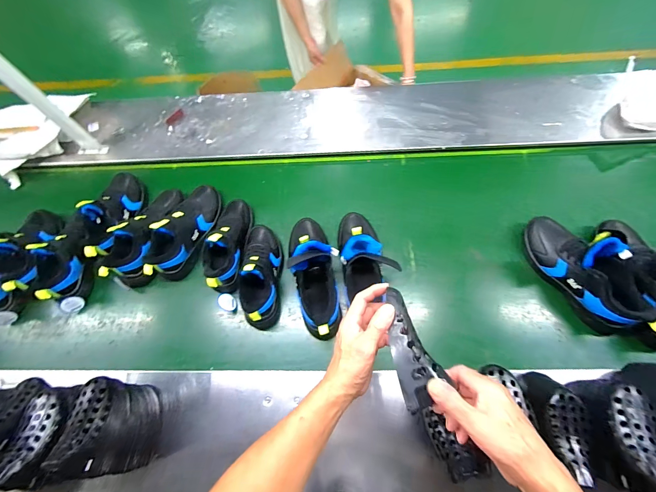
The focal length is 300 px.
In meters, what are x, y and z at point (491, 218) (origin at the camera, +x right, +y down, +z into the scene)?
(0.425, -0.072, 0.787)

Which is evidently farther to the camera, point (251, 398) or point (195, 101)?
point (195, 101)

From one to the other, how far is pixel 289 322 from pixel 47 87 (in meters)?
1.497

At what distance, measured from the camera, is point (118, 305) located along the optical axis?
78.6 centimetres

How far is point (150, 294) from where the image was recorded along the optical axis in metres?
0.781

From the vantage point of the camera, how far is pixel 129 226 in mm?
719

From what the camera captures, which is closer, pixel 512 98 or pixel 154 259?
pixel 154 259

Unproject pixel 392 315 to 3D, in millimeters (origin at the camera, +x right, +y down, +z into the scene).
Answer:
(82, 89, 387)

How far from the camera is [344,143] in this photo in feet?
2.912

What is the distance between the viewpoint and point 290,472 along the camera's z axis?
34.9cm

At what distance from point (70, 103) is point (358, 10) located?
6.567ft

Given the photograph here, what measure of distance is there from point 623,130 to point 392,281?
79.3 cm

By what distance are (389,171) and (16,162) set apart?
1.087 m

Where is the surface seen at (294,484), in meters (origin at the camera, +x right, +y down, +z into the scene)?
(-0.039, 0.276, 0.351)

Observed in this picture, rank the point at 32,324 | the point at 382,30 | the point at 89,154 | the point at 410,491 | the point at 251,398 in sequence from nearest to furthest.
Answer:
the point at 251,398
the point at 410,491
the point at 32,324
the point at 89,154
the point at 382,30

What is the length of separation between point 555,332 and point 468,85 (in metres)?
0.748

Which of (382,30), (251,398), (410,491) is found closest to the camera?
(251,398)

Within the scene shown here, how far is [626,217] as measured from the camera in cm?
78.6

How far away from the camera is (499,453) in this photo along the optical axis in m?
0.298

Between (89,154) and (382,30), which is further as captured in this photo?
(382,30)

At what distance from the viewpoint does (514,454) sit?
11.53 inches

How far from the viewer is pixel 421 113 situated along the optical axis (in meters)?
0.876

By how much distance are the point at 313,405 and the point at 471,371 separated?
19.7cm
